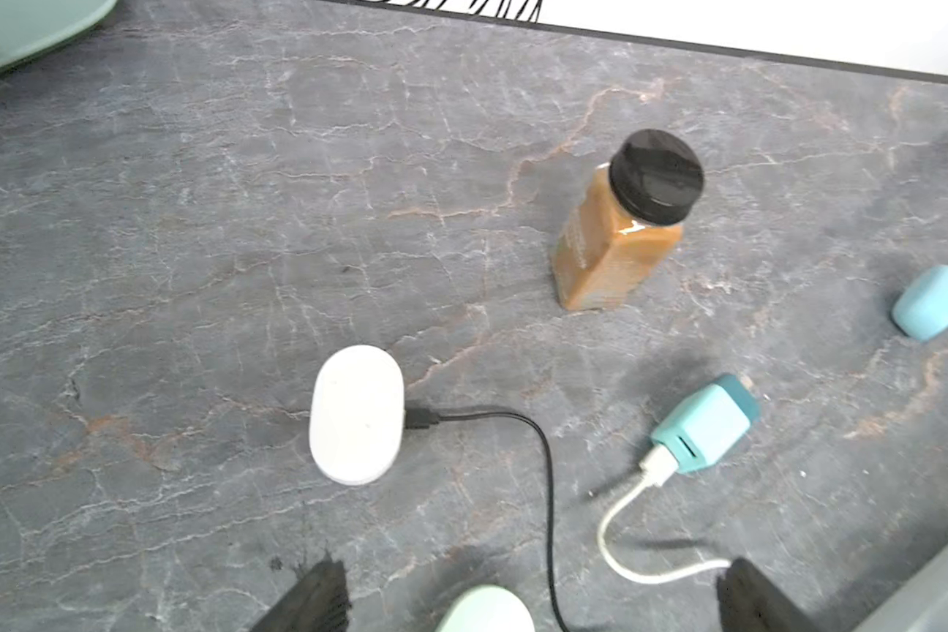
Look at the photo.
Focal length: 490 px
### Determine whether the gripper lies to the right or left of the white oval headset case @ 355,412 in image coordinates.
right

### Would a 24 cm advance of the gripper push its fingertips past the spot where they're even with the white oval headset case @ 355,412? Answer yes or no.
yes

